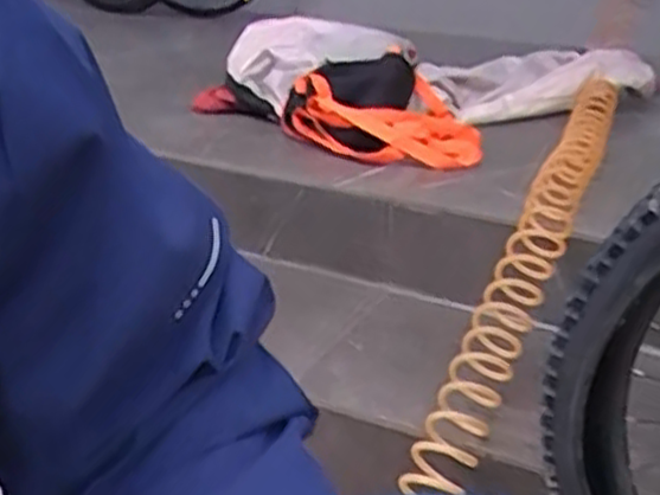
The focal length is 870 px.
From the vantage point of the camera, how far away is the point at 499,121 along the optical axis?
1536 millimetres

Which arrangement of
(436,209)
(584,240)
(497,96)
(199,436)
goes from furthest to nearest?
(497,96)
(436,209)
(584,240)
(199,436)

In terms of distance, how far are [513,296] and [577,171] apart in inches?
11.24

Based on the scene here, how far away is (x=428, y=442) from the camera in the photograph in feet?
3.102

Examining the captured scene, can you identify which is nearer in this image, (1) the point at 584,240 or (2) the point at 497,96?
(1) the point at 584,240

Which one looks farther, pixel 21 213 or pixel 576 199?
pixel 576 199

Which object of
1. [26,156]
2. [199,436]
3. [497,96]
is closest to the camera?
[26,156]

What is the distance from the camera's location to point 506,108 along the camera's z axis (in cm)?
155.4

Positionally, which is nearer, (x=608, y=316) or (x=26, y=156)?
(x=26, y=156)

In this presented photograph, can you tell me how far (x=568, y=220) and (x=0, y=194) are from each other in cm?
97.3

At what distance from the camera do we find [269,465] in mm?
365

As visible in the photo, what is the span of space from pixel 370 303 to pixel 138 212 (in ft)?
3.219

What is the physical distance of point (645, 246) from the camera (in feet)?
2.359

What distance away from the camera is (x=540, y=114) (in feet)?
4.804

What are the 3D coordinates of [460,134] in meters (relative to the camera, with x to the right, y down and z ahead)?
(0.213, -0.185, 1.409)

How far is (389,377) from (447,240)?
0.738 ft

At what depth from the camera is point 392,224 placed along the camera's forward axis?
4.302ft

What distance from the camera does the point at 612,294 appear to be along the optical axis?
74.1 centimetres

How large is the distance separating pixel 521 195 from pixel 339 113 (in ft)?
1.248

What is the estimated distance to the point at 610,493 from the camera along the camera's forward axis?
824 millimetres

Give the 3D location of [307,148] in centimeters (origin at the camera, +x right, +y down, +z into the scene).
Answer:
(-3.8, -16.7, 145.9)

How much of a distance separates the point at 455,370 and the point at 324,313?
32.8 cm

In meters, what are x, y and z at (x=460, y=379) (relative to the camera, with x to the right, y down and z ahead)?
(0.151, 0.153, 1.003)
